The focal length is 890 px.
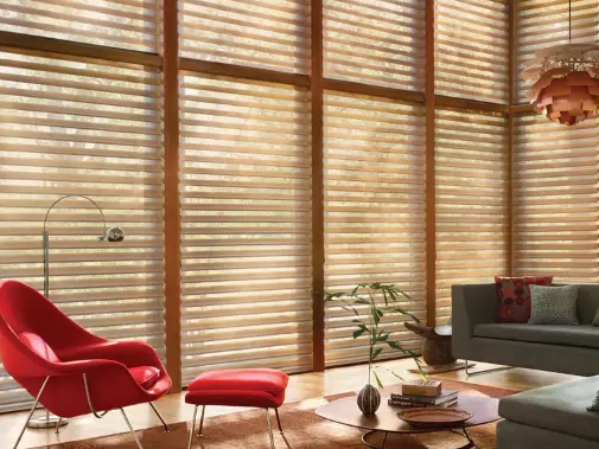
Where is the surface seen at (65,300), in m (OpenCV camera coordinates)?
(-1.59, 0.52, 6.10)

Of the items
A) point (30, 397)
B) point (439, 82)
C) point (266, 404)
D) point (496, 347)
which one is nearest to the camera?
point (266, 404)

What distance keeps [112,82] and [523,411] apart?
381 centimetres

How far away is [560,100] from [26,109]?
3439mm

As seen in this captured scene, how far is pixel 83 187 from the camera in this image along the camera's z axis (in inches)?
244

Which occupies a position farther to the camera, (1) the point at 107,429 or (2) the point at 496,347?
(2) the point at 496,347

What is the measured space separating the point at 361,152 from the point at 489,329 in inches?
77.9

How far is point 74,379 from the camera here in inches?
187

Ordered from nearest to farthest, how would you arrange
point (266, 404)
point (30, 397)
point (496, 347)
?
point (266, 404)
point (30, 397)
point (496, 347)

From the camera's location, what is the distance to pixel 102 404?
478 centimetres

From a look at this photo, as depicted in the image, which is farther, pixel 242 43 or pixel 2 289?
pixel 242 43

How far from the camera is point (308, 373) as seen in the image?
7440 mm

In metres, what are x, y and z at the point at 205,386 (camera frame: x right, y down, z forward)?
(-0.51, 0.88, 4.85)

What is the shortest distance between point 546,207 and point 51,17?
5301 millimetres

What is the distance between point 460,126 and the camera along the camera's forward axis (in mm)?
8945

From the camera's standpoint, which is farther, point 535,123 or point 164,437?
point 535,123

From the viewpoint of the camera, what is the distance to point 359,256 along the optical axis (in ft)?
26.0

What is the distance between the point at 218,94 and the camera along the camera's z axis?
697 centimetres

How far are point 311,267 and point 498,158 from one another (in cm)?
286

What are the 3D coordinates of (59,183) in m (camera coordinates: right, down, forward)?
(-1.63, -0.28, 6.09)

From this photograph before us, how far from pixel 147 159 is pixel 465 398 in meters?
2.93

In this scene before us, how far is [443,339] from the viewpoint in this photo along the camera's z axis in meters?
7.69

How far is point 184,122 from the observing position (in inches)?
266
